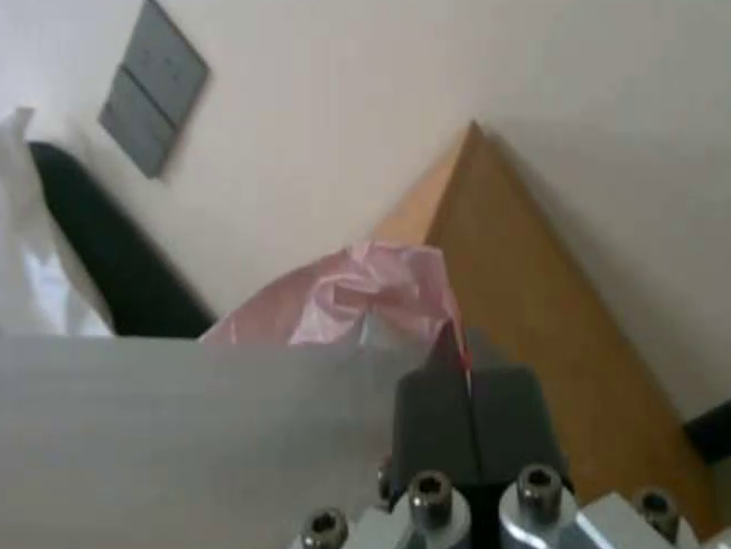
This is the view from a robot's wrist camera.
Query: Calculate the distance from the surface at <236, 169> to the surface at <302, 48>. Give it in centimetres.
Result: roughly 16.7 cm
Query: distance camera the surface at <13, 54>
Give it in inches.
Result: The surface at <13, 54> sits about 30.4 in away.
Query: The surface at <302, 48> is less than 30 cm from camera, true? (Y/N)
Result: N
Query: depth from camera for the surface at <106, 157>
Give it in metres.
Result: About 0.795 m from the camera.
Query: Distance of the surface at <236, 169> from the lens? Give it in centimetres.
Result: I'd estimate 72.1 cm.
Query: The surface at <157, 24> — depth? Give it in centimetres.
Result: The surface at <157, 24> sits about 66.8 cm away.
